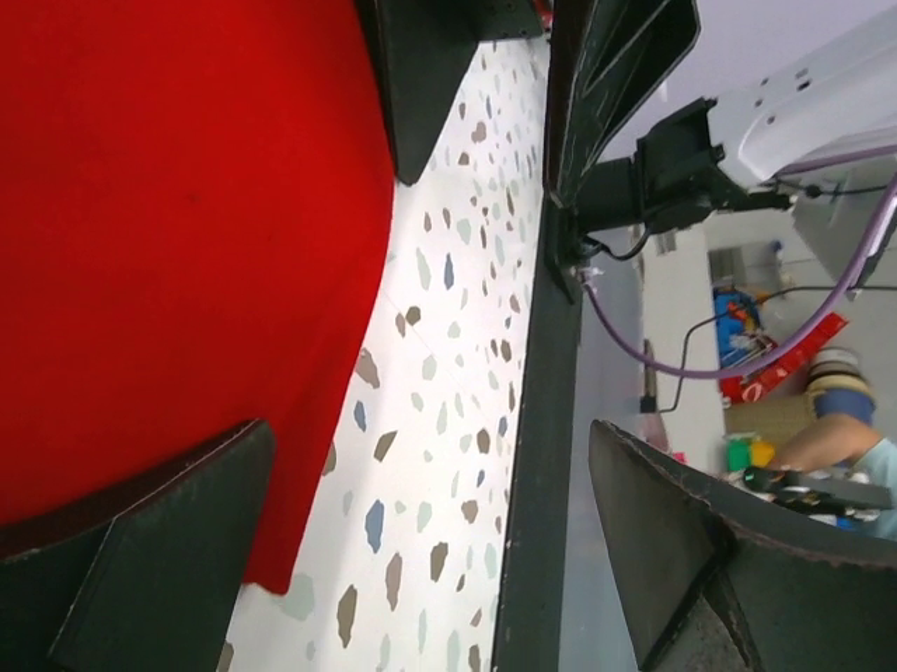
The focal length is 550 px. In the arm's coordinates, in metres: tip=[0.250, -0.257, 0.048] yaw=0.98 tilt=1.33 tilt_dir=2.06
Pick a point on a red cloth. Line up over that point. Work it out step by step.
Red cloth: at (198, 168)
Going straight down, the gripper lands at: (309, 431)
Gap right in the image: about -0.049 m
Gap up in the image: about 0.064 m
Image right, in the arm's axes = (cos(yaw), sin(yaw)) = (cos(0.98), sin(0.98)) = (0.557, 0.830)
Image up, in the arm's axes = (-sin(yaw), cos(yaw)) = (-0.830, 0.557)
Move = gap right * image right + gap up * image up = -0.049 * (0.557, 0.830) + 0.064 * (-0.830, 0.557) = (-0.080, -0.005) m
New position = tip + move = (0.250, -0.257) + (-0.080, -0.005) = (0.170, -0.262) m
Distance to move = sqrt((-0.080)^2 + (-0.005)^2) = 0.080 m
Lined up already (within 0.02 m)? 0.080 >= 0.02, so no
